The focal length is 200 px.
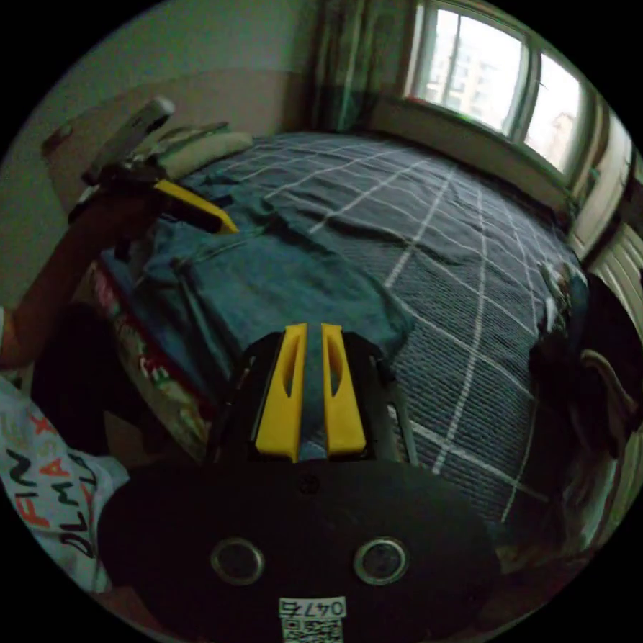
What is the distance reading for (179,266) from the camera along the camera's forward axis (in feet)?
0.94

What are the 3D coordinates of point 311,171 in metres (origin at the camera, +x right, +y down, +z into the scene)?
(-0.036, -0.523, 0.599)

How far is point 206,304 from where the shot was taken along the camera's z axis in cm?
24.6

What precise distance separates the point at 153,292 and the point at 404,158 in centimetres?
133.1

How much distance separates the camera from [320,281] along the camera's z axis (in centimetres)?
29.4

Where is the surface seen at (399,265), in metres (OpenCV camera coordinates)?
(0.151, -0.111, 0.372)

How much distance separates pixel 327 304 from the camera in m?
0.27

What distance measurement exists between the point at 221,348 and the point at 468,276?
49.7 centimetres

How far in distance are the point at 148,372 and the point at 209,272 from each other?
174 mm

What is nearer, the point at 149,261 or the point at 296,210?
the point at 149,261

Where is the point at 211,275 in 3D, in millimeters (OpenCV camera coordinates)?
(-167, -71, 279)

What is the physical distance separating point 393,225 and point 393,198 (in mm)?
177

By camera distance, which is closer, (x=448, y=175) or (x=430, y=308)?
(x=430, y=308)

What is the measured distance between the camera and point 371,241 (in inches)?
15.81

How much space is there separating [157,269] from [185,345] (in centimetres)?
16.2

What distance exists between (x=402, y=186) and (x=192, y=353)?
31.20 inches

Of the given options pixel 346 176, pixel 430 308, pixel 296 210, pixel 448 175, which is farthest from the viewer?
pixel 448 175

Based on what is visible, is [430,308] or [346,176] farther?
[346,176]

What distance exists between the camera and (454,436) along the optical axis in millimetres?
211

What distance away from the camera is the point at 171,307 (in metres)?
0.25

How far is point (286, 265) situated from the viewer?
310 mm

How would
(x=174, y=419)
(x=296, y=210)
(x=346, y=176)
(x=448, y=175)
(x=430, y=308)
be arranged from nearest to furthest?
(x=174, y=419)
(x=430, y=308)
(x=296, y=210)
(x=346, y=176)
(x=448, y=175)

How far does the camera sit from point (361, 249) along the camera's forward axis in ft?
1.26
